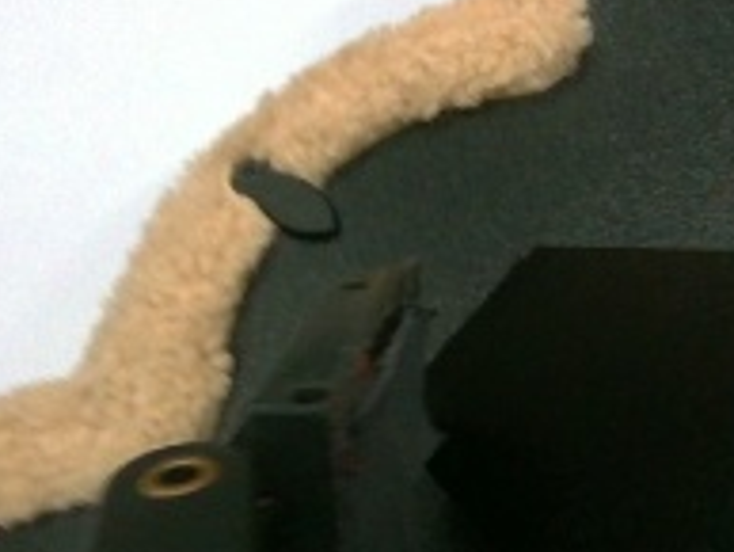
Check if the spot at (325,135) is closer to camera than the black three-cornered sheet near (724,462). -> Nope.
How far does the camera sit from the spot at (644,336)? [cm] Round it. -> 9
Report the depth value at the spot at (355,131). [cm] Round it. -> 15
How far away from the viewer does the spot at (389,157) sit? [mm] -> 150
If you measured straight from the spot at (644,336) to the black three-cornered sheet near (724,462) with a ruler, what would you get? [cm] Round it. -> 2
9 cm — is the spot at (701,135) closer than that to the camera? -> Nope.
